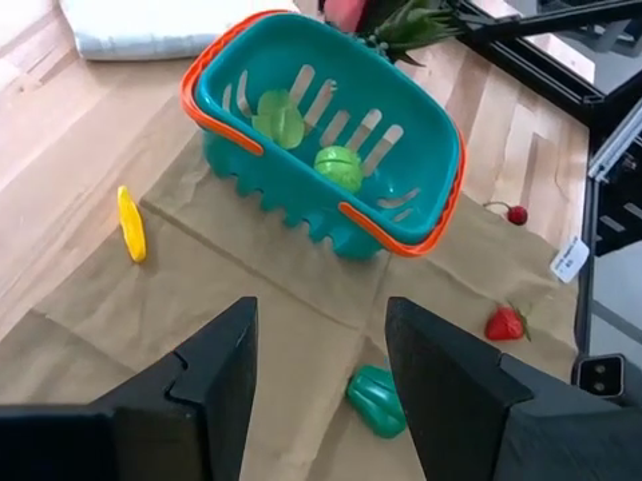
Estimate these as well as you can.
Input: Figure out the distance from the fingertips to the green toy pepper at (372, 394). Report lengths in inches. Roughly is fine. Format: JSON
Output: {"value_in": 10}
Input: Figure out the distance from the fingertips to the red toy strawberry at (506, 328). Report lengths in inches. Roughly is fine. Format: JSON
Output: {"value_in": 14}
Input: Figure out the distance from the fingertips to the basket at (369, 112). Report lengths in inches. Roughly is fine. Format: JSON
Output: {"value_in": 14}
